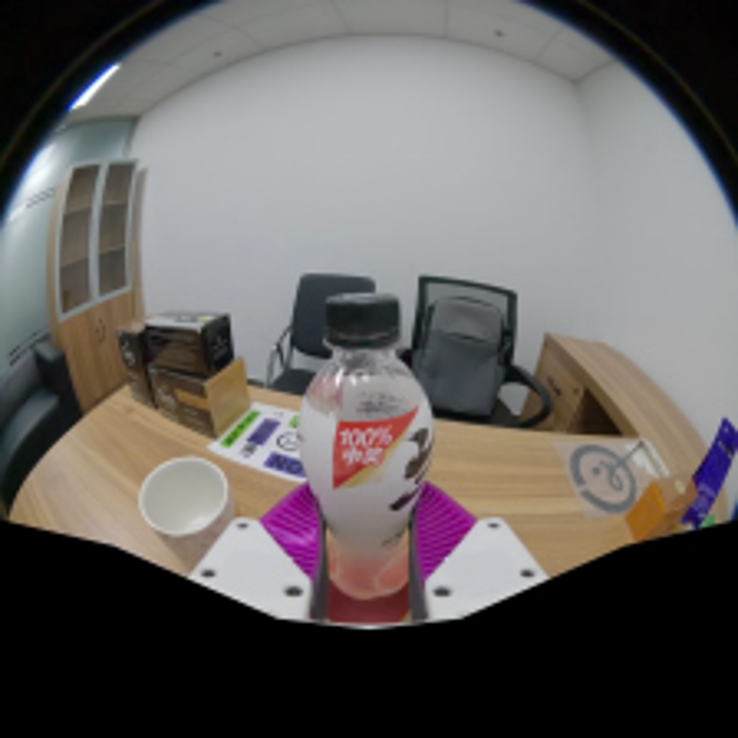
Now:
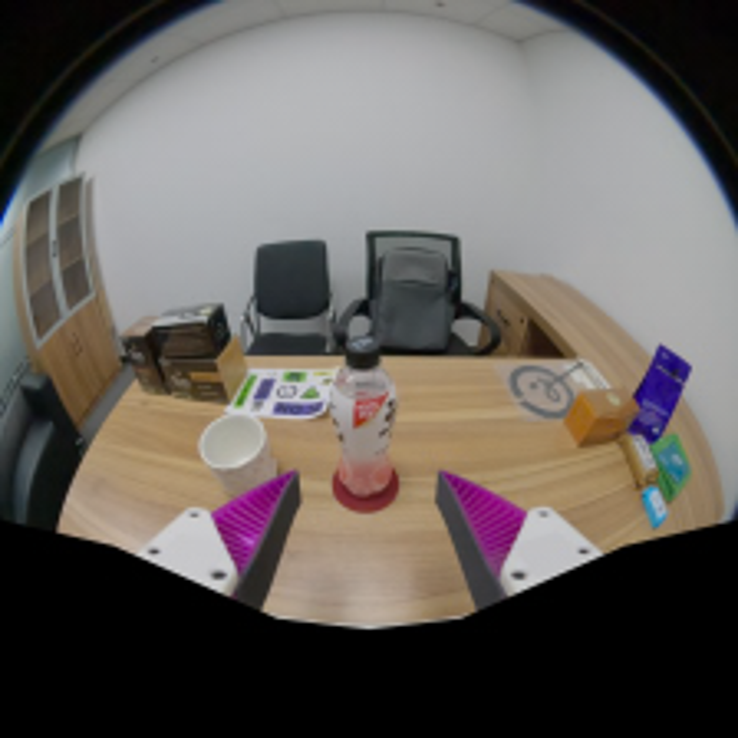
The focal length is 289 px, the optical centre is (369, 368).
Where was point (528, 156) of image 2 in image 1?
[589, 211]
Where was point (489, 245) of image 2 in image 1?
[544, 306]
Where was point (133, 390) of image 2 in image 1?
[123, 393]
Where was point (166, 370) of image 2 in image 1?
[153, 380]
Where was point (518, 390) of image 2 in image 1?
[580, 476]
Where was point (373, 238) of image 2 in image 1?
[425, 283]
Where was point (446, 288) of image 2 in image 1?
[498, 347]
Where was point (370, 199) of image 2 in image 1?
[426, 242]
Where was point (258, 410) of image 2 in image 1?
[247, 456]
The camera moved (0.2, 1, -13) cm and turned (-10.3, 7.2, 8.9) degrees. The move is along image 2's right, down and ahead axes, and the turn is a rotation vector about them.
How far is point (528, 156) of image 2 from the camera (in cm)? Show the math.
Same point in image 1: (589, 211)
Lens distortion: too large to triangulate
Depth by eye ~ 112.0 cm
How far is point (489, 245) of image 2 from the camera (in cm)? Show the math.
Same point in image 1: (544, 306)
Lens distortion: too large to triangulate
Depth by eye ~ 146.8 cm
